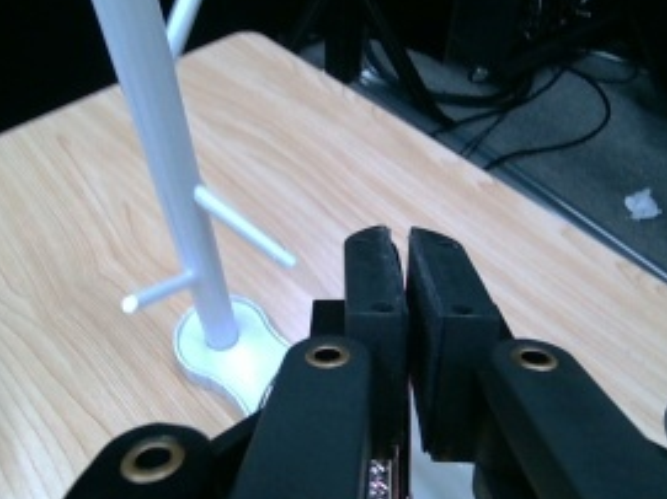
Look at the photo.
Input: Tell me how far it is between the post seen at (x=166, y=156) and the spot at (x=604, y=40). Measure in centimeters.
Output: 194.2
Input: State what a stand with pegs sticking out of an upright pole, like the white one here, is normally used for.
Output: It is normally used for hanging things such as mugs or small items on its pegs.
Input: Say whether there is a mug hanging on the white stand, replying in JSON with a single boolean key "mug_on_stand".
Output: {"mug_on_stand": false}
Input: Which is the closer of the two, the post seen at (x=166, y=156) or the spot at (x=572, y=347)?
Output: post seen at (x=166, y=156)
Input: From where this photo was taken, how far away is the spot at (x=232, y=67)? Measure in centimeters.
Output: 54.5
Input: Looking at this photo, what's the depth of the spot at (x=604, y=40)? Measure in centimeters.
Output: 175.6
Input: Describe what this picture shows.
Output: A black robotic gripper is held over a light wood-grain table beside a white stand with pegs, with dark cables and a crumpled scrap on the grey floor beyond.
